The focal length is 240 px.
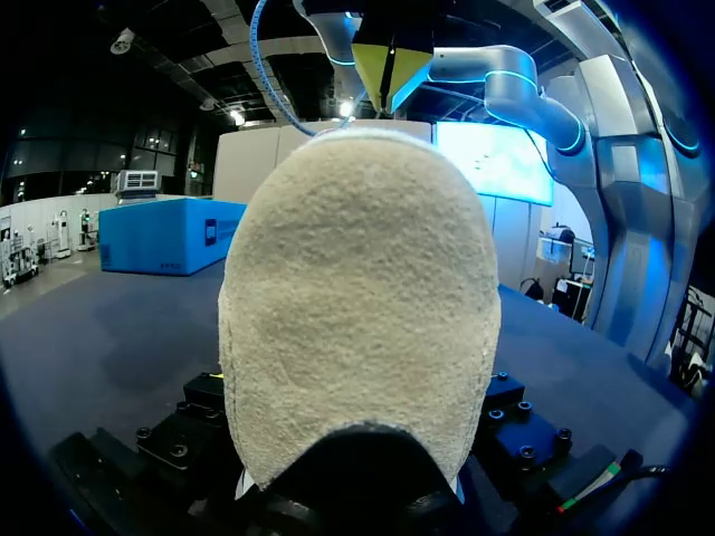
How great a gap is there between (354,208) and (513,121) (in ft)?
1.785

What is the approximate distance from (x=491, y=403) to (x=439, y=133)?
219.4 centimetres

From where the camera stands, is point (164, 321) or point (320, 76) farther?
point (320, 76)

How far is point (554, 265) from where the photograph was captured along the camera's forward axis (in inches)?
82.73

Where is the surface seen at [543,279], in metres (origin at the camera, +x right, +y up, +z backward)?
(2.304, -0.079, -2.229)

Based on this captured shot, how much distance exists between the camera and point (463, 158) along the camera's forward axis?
5.456ft

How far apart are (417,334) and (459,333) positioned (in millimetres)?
11

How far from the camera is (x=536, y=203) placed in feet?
4.739

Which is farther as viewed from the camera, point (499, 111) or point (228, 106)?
point (228, 106)

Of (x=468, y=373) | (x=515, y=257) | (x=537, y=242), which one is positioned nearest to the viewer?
(x=468, y=373)

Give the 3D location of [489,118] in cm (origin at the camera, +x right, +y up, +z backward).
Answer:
(302.2, 348.2, -384.1)

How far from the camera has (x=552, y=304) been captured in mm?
1810

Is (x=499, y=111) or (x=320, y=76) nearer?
(x=499, y=111)

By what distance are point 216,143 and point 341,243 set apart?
6.804 metres

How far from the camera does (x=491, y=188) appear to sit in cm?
159.3

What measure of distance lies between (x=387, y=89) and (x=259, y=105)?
21.058ft

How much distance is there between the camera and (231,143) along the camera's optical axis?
7.187 ft

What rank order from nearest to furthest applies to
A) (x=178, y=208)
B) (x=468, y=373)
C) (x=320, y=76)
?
(x=468, y=373) → (x=178, y=208) → (x=320, y=76)

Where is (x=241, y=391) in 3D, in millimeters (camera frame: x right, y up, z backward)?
(-26, -27, -45)

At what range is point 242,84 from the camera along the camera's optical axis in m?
3.564

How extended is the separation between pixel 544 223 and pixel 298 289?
3.386 m

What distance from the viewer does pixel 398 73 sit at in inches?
3.40

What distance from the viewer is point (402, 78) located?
0.287ft
